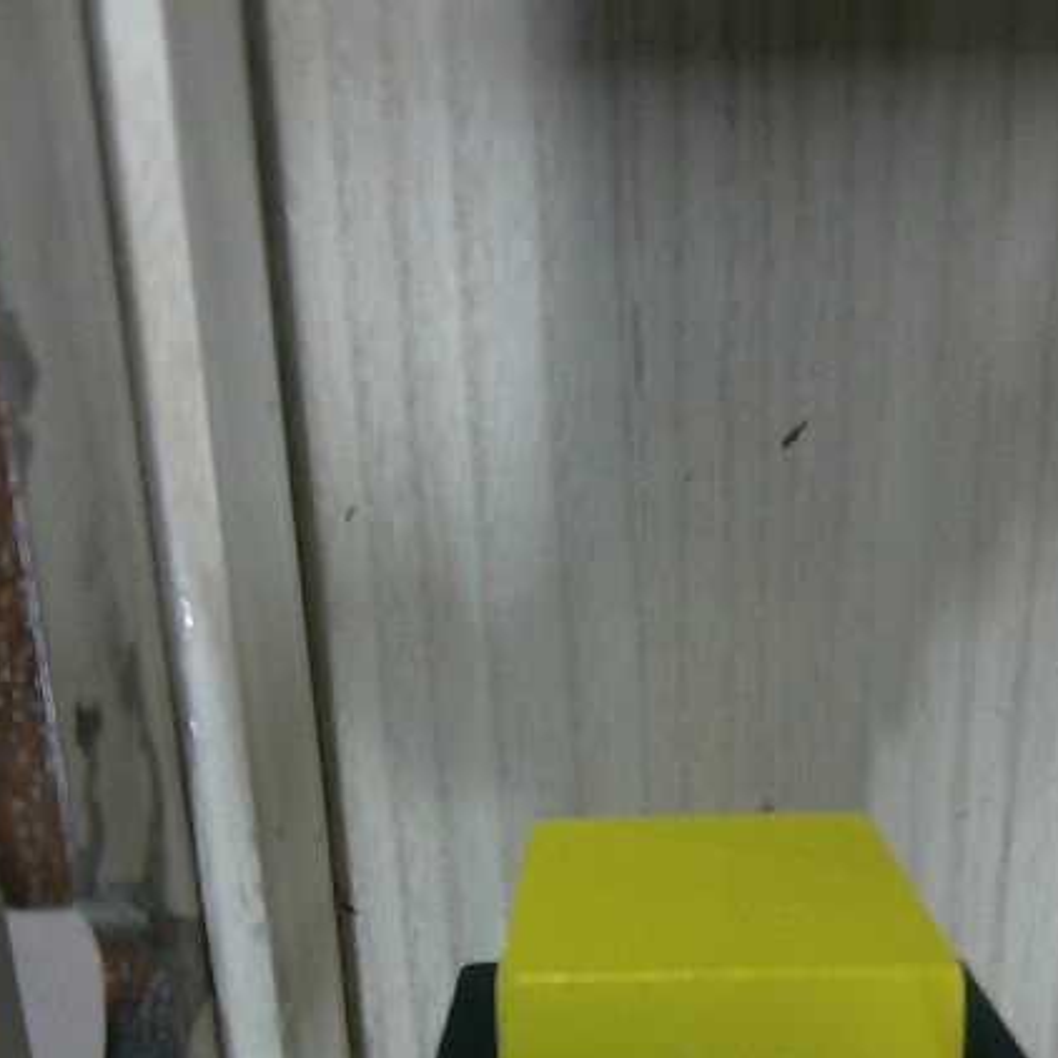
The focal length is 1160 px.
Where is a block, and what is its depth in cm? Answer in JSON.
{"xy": [733, 991], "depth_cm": 12.4}
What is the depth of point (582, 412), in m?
0.18
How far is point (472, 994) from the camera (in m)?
0.14
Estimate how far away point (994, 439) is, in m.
0.19
